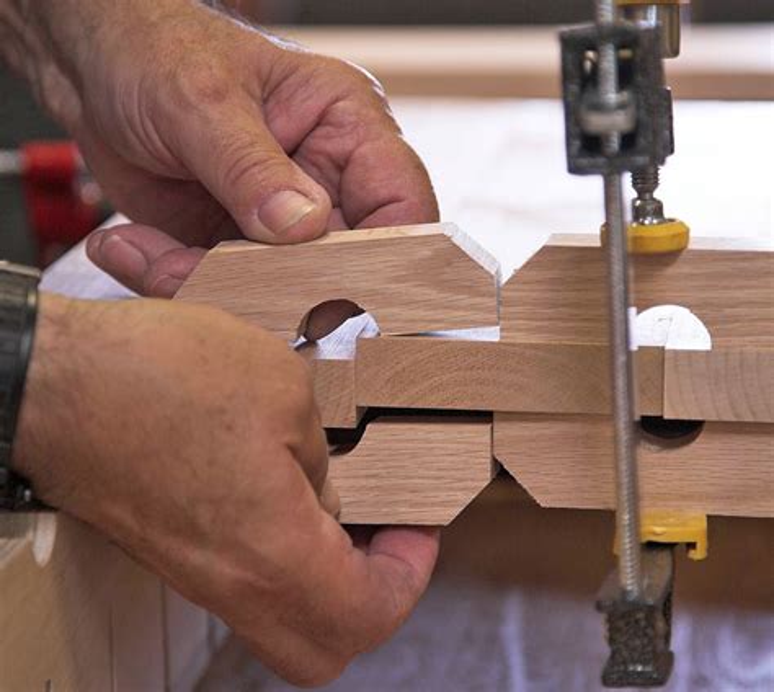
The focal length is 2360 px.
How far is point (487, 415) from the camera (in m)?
0.991
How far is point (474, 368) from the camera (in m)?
0.970
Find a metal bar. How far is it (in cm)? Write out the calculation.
Position in the image: (621, 387)
Edges: (611, 175), (631, 596)
Span in the image = √((631 - 611)² + (596 - 175)²) = 421 px
Actual span ≈ 15.5 cm
Depth = focal length · actual span / span in the image = 2360 · 15.5 / 421 = 86.9 cm
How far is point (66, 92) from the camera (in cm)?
125.5
